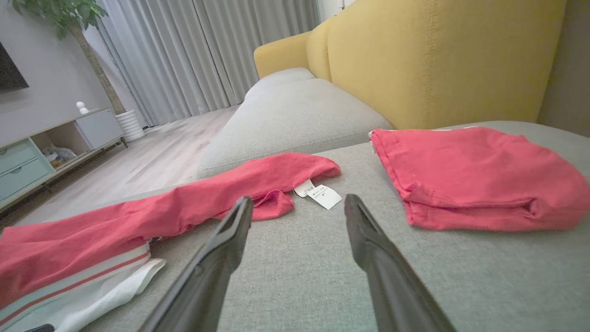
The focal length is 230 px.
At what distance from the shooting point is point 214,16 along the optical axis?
2.993m

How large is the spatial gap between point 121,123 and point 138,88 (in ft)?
2.994

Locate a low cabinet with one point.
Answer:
(45,147)

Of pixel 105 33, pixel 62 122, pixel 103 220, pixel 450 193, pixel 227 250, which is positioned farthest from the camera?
pixel 105 33

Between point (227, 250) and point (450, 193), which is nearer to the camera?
point (227, 250)

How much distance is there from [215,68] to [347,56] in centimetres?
294.4

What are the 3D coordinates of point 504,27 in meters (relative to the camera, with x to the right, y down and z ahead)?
(0.398, -0.300, 0.411)

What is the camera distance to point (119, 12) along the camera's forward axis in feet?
9.449

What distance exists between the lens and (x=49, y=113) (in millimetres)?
2151

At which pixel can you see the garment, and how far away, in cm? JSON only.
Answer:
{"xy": [138, 222], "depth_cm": 22.6}

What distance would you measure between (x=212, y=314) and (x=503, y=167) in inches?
9.82

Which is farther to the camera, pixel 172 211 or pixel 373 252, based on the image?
pixel 172 211

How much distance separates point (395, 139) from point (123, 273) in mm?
331

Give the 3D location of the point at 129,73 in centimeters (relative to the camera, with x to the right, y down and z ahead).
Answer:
(-242.6, -162.6, 323.2)

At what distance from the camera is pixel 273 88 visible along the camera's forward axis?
1354 millimetres

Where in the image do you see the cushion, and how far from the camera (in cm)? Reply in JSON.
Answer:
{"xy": [307, 114], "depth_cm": 68.8}

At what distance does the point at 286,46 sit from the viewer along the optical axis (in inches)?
99.20

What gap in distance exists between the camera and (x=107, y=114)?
243.5 centimetres

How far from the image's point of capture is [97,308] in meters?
0.198

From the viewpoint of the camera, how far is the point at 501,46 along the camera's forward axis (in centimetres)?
42.7
